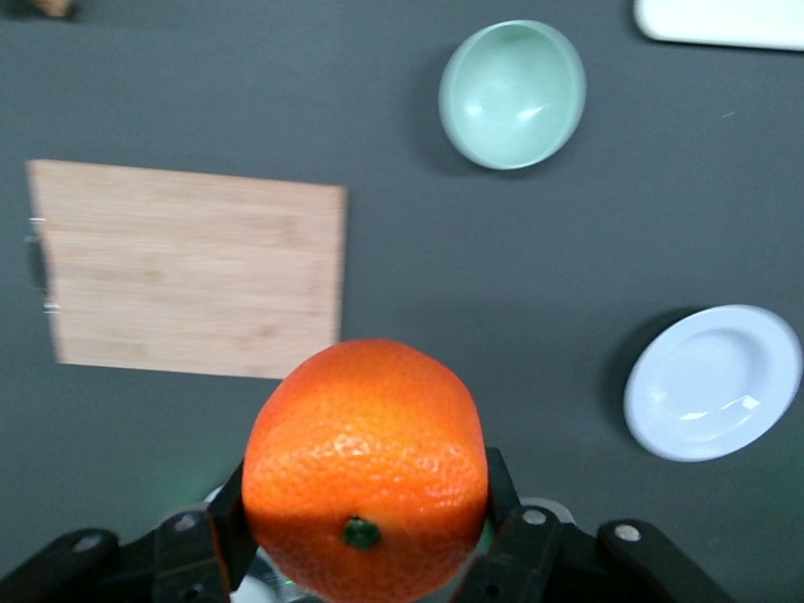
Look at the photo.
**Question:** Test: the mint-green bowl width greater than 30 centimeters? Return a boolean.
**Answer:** False

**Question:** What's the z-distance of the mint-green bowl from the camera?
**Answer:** 51.6 centimeters

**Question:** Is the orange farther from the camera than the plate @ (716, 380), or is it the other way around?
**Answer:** The plate

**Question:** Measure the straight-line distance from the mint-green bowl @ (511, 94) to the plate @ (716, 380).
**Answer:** 45.6 centimeters

